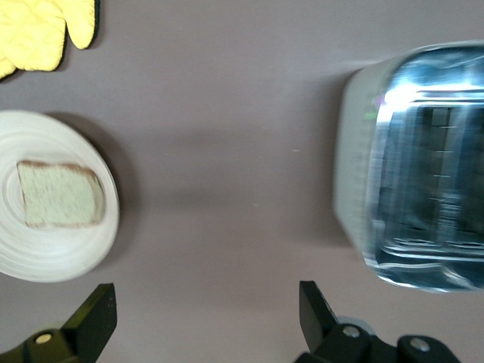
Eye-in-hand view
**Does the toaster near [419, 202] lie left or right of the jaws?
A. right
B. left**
A. right

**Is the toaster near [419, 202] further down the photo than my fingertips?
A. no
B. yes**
A. no

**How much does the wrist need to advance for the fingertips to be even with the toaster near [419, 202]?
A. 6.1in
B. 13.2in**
A. 6.1in

